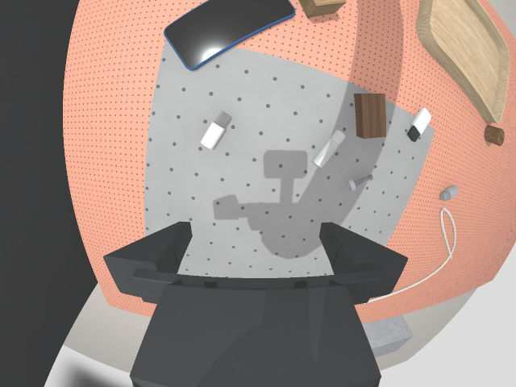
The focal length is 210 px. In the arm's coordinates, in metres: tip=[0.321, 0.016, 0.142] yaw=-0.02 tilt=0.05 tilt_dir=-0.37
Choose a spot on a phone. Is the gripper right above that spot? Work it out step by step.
Phone: pixel (222, 27)
Spot straight below the gripper: (250, 165)
Gap right in the image ≈ -0.033 m
Gap up in the image ≈ 0.164 m
Image right, in the arm's axes = (cos(yaw), sin(yaw)) = (cos(-0.02), sin(-0.02)) = (1.000, -0.020)
Image up, in the arm's axes = (-sin(yaw), cos(yaw)) = (0.020, 1.000)
Move = gap right × image right + gap up × image up = -0.033 × (1.000, -0.020) + 0.164 × (0.020, 1.000) = (-0.030, 0.165) m
New position = tip + move = (0.321, 0.016) + (-0.030, 0.165) = (0.291, 0.181) m
Distance to move = √((-0.030)² + 0.165²) = 0.168 m
Lined up (within 0.02 m)? 0.168 ≥ 0.02, so no
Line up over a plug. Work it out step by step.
Plug: pixel (215, 131)
Spot straight below the gripper: (250, 165)
Gap right in the image ≈ -0.039 m
Gap up in the image ≈ 0.044 m
Image right, in the arm's axes = (cos(yaw), sin(yaw)) = (cos(-0.02), sin(-0.02)) = (1.000, -0.020)
Image up, in the arm's axes = (-sin(yaw), cos(yaw)) = (0.020, 1.000)
Move = gap right × image right + gap up × image up = -0.039 × (1.000, -0.020) + 0.044 × (0.020, 1.000) = (-0.038, 0.045) m
New position = tip + move = (0.321, 0.016) + (-0.038, 0.045) = (0.283, 0.061) m
Distance to move = √((-0.038)² + 0.045²) = 0.059 m
Lined up to begin with (within 0.02 m)? 0.059 ≥ 0.02, so no
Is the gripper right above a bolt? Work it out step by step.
Bolt: pixel (358, 181)
Spot straight below the gripper: (250, 165)
Gap right in the image ≈ 0.141 m
Gap up in the image ≈ -0.016 m
Image right, in the arm's axes = (cos(yaw), sin(yaw)) = (cos(-0.02), sin(-0.02)) = (1.000, -0.020)
Image up, in the arm's axes = (-sin(yaw), cos(yaw)) = (0.020, 1.000)
Move = gap right × image right + gap up × image up = 0.141 × (1.000, -0.020) + (-0.016) × (0.020, 1.000) = (0.141, -0.019) m
New position = tip + move = (0.321, 0.016) + (0.141, -0.019) = (0.462, -0.003) m
Distance to move = √(0.141² + (-0.019)²) = 0.142 m
Lined up (within 0.02 m)? 0.142 ≥ 0.02, so no
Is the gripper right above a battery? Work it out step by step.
Battery: pixel (329, 148)
Spot straight below the gripper: (250, 165)
Gap right in the image ≈ 0.092 m
Gap up in the image ≈ 0.026 m
Image right, in the arm's axes = (cos(yaw), sin(yaw)) = (cos(-0.02), sin(-0.02)) = (1.000, -0.020)
Image up, in the arm's axes = (-sin(yaw), cos(yaw)) = (0.020, 1.000)
Move = gap right × image right + gap up × image up = 0.092 × (1.000, -0.020) + 0.026 × (0.020, 1.000) = (0.093, 0.024) m
New position = tip + move = (0.321, 0.016) + (0.093, 0.024) = (0.414, 0.040) m
Distance to move = √(0.093² + 0.024²) = 0.096 m
Lined up (within 0.02 m)? 0.096 ≥ 0.02, so no
